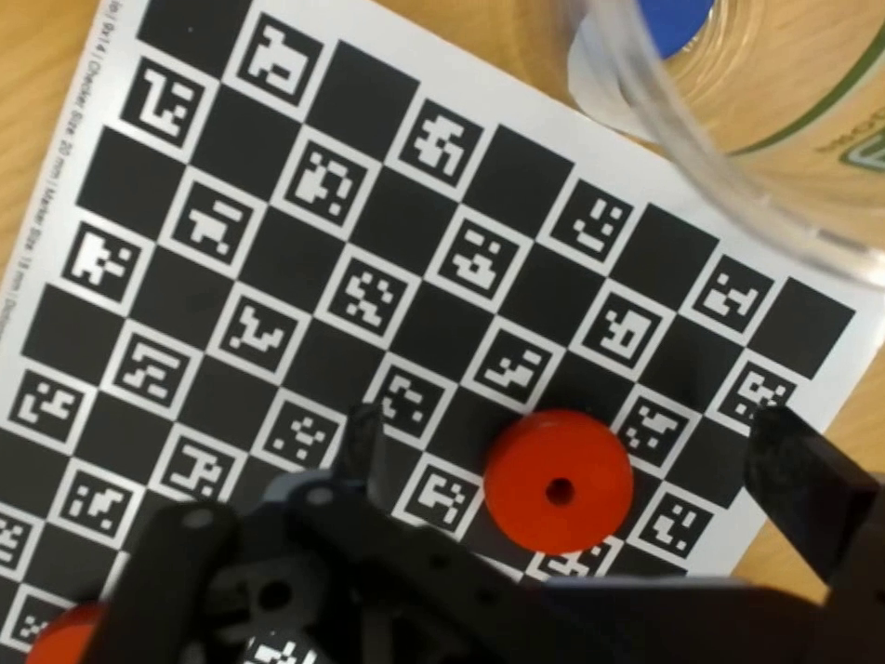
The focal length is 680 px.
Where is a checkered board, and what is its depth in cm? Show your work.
Location: (339, 229)
Edge pixels: (2, 290), (742, 551)
Size in pixels = √((742 − 2)² + (551 − 290)²) = 785 px
Real size ≈ 19.9 cm
Depth = focal length × real size ÷ size in pixels = 680 × 19.9 ÷ 785 = 17.2 cm
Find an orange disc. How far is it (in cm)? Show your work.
Location: (559, 482)
Edge pixels: (484, 482), (633, 482)
Size in pixels = 633 − 484 = 149 px
Real size ≈ 3.7 cm
Depth = focal length × real size ÷ size in pixels = 680 × 3.7 ÷ 149 = 16.9 cm
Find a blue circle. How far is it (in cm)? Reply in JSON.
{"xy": [670, 26], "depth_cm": 15.3}
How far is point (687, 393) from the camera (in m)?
0.173
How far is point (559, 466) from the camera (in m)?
0.166
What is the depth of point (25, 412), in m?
0.169
